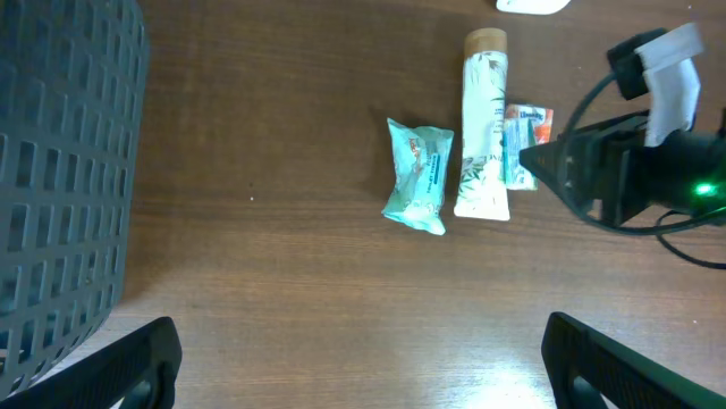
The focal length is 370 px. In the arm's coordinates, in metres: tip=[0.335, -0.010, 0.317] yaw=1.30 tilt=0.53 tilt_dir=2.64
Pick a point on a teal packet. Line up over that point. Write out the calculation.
Teal packet: at (422, 143)
Spot straight below the gripper: (324, 251)
Gap right in the picture ≈ 0.100 m
Gap up in the picture ≈ 0.116 m
Picture right, in the arm's axes = (cos(yaw), sin(yaw)) = (cos(1.30), sin(1.30)) = (0.267, 0.964)
Picture up, in the arm's axes = (-sin(yaw), cos(yaw)) = (-0.964, 0.267)
Move = gap right * picture right + gap up * picture up = 0.100 * (0.267, 0.964) + 0.116 * (-0.964, 0.267) = (-0.085, 0.127) m
Goal = tip + move = (0.335, -0.010) + (-0.085, 0.127) = (0.250, 0.117) m
Length of the move = sqrt((-0.085)^2 + 0.127^2) = 0.153 m
Lined up already (within 0.02 m)? 0.153 >= 0.02, so no
